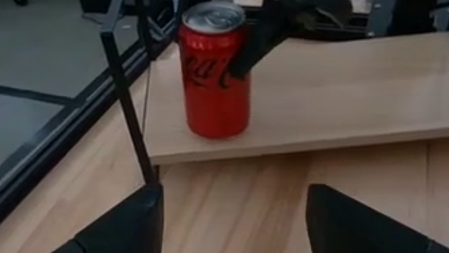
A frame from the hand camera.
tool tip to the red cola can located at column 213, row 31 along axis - 0.276 m.
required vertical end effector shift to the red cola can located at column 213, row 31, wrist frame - 0.007 m up.
